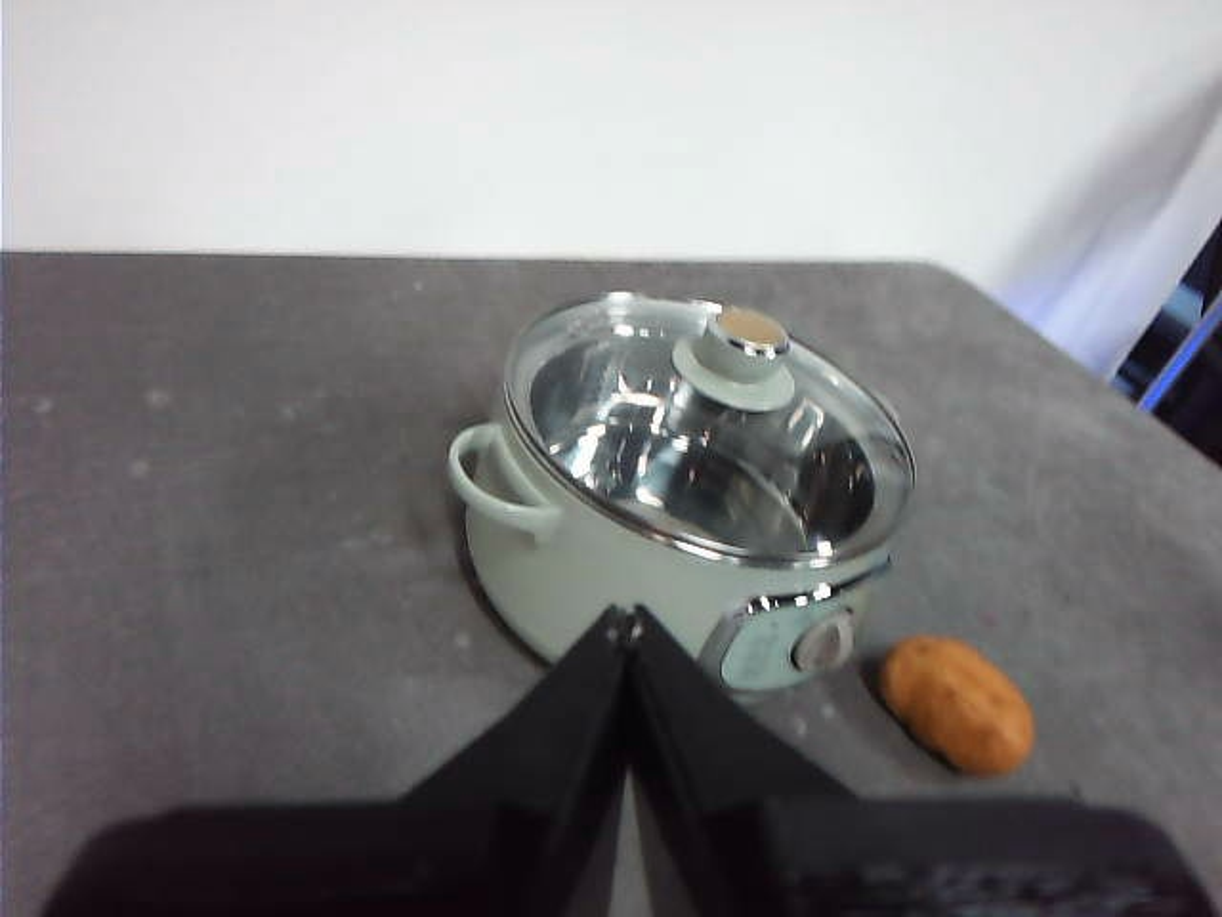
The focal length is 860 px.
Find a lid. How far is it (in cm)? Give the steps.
Pixel: (680, 411)
Opposite edges: (512, 349), (903, 502)
Span in pixels = sqrt((903 - 512)**2 + (502 - 349)**2) = 420 px
Physical span ~ 23.3 cm
Distance = focal length * physical span / span in pixels = 860 * 23.3 / 420 = 47.7 cm
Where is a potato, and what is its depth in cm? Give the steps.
Pixel: (957, 702)
Opposite edges: (921, 742), (995, 667)
Span in pixels = sqrt((995 - 921)**2 + (742 - 667)**2) = 105 px
Physical span ~ 6.1 cm
Distance = focal length * physical span / span in pixels = 860 * 6.1 / 105 = 50.0 cm
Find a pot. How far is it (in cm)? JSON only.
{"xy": [676, 463], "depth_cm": 58.0}
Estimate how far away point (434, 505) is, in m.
0.574
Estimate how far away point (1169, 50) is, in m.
1.118
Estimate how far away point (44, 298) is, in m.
0.636
